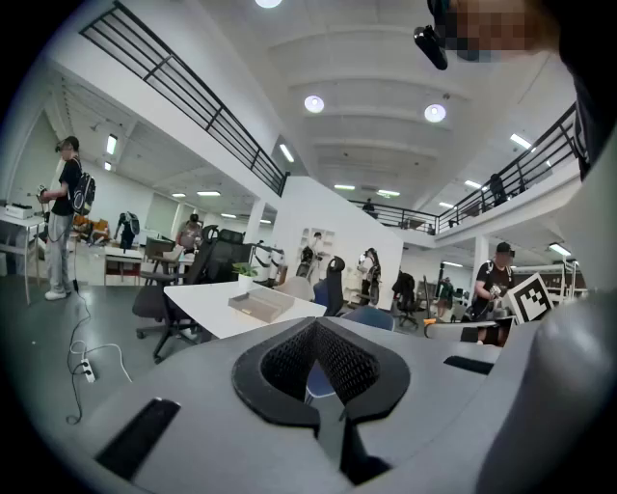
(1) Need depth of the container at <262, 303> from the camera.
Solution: 30.2 in.
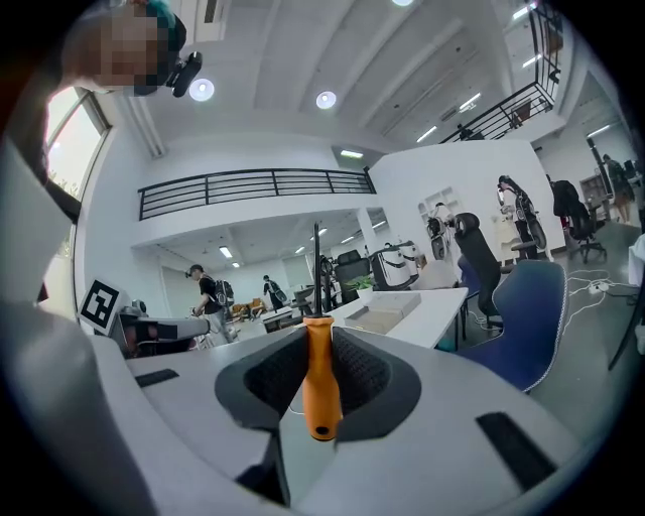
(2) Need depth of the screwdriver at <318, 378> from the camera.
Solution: 3.8 in.
